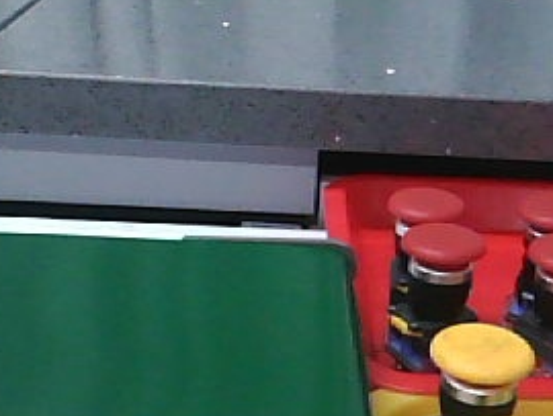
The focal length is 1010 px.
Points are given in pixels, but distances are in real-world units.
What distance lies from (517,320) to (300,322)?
0.160 meters

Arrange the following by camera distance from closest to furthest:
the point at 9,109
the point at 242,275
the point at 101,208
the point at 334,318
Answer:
the point at 334,318 < the point at 242,275 < the point at 9,109 < the point at 101,208

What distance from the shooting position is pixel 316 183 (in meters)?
0.644

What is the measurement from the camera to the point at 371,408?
347mm

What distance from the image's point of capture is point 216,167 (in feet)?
2.086

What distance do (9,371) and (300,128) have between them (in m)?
0.299

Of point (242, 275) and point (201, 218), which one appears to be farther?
point (201, 218)

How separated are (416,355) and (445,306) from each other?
0.086ft

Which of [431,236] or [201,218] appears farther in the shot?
[201,218]

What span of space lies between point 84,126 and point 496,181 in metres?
0.257

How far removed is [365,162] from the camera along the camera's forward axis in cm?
64.1

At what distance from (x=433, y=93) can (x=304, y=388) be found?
0.297 m

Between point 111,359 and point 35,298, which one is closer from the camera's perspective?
point 111,359

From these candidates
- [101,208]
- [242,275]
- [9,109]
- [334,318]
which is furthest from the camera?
[101,208]

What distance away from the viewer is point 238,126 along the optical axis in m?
0.611

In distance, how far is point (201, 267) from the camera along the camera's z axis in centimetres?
43.5

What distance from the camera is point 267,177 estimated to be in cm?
64.0

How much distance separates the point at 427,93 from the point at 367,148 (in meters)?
0.048

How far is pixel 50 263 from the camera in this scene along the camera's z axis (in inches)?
16.97

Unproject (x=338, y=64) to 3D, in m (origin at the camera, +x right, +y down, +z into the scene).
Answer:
(0.040, -0.092, 0.654)

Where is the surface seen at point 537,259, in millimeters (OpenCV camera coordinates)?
(116, 23, 444)

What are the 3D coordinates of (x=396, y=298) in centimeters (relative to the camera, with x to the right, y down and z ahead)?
(6.0, 4.5, 49.8)

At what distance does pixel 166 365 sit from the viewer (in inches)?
14.23
